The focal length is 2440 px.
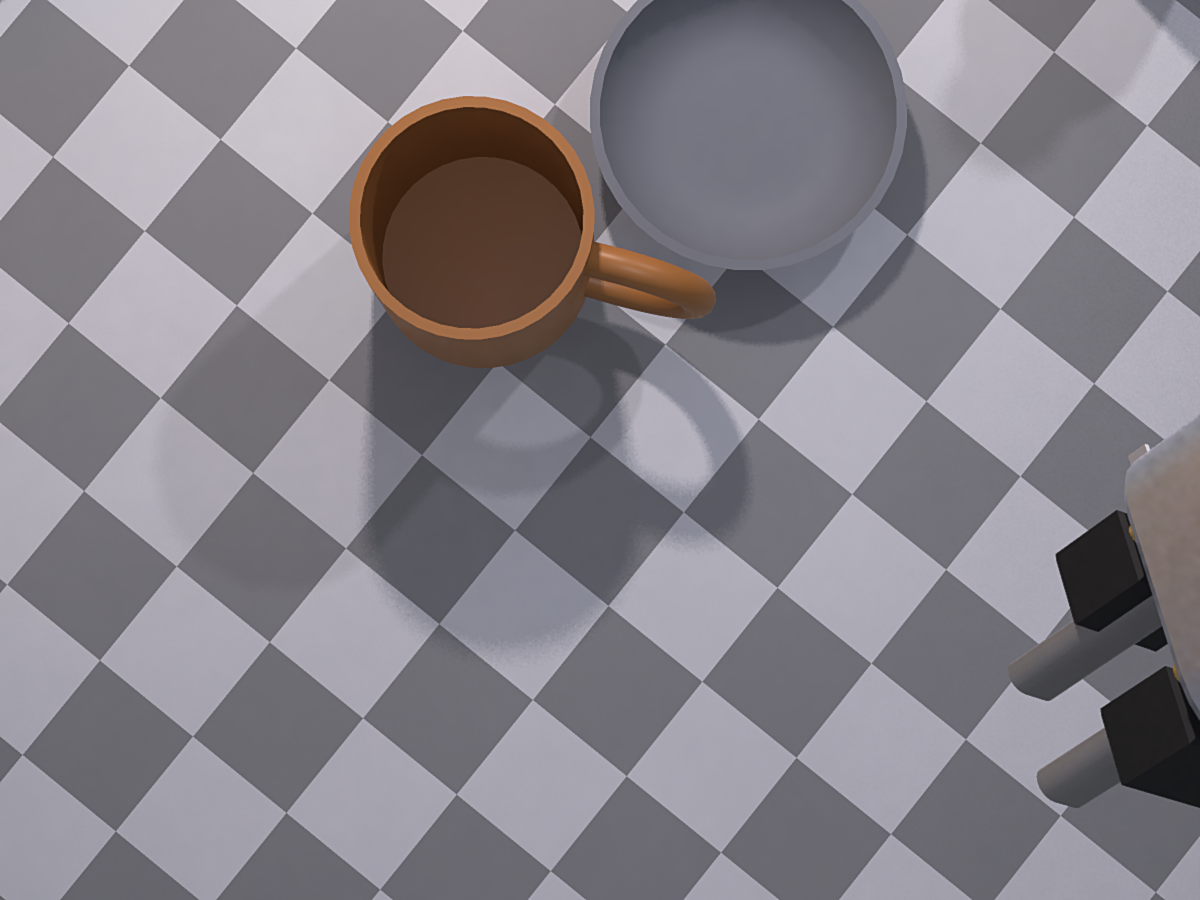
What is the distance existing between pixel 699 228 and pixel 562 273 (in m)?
0.043

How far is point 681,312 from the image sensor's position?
0.691 meters

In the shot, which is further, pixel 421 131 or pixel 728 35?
pixel 728 35

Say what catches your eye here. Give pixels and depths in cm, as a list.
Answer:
- mug (494, 236): 72.5 cm

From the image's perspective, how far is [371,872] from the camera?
71.6 cm

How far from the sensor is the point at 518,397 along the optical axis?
0.726 meters

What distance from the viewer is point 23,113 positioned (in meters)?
0.731

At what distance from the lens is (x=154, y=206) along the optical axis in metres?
0.729

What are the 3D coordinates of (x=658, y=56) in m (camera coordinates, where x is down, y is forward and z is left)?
(-0.117, 0.725, -0.017)

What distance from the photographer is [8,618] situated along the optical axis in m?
0.721

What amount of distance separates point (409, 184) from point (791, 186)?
114 mm

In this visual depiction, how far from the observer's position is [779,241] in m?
0.717

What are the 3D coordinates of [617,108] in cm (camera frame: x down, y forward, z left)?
(-10.1, 71.9, -0.5)

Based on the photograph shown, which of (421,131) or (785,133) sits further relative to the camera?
(785,133)

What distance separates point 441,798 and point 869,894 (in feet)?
0.424

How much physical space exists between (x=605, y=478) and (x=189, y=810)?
0.515 ft

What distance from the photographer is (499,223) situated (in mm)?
725
